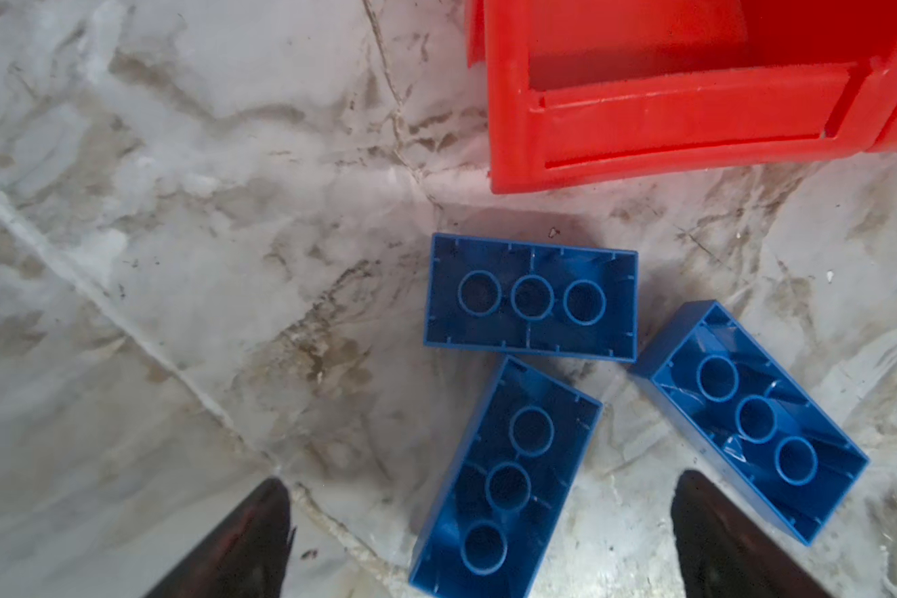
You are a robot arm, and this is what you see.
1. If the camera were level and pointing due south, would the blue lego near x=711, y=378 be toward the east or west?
west
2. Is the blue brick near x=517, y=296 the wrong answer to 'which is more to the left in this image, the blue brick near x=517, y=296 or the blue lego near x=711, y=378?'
no
